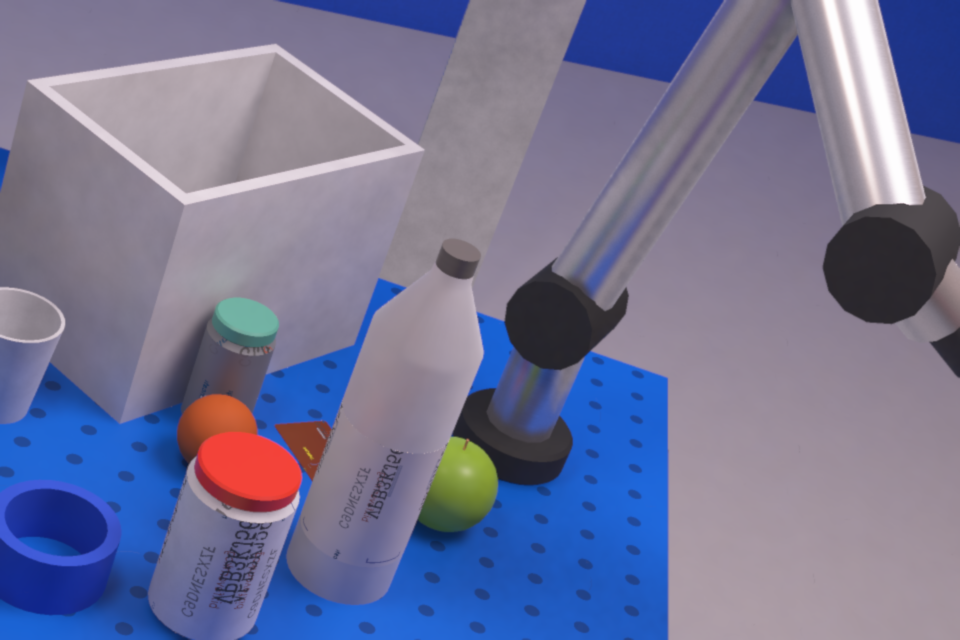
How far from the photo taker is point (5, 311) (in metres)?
1.55

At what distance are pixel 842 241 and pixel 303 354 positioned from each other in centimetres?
58.6

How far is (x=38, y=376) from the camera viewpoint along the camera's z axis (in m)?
1.53

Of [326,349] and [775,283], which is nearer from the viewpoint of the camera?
[326,349]

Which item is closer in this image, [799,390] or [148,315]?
[148,315]

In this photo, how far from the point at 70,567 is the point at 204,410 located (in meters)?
0.23

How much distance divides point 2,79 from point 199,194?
205.6 centimetres

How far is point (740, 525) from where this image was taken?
3016 mm

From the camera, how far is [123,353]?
1.57 metres

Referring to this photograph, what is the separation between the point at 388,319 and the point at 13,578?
329mm

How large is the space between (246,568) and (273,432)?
303mm

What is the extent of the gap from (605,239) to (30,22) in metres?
2.34

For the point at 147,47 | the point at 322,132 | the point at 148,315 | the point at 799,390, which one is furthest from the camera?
the point at 147,47

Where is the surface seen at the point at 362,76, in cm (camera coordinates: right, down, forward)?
(-24.7, -51.3, 397.7)

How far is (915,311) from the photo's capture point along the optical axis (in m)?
1.37

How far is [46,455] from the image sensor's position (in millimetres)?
1528

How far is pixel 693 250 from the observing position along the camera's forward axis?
3809mm

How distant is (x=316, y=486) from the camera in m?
1.48

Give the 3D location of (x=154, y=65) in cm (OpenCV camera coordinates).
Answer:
(-28.9, -22.6, 167.7)

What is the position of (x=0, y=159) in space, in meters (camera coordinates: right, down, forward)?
(-0.481, -0.161, 1.893)

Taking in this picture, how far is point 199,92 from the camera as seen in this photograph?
5.693 feet

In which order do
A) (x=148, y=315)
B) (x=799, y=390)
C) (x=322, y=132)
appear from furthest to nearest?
(x=799, y=390) > (x=322, y=132) > (x=148, y=315)

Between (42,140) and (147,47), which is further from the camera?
(147,47)
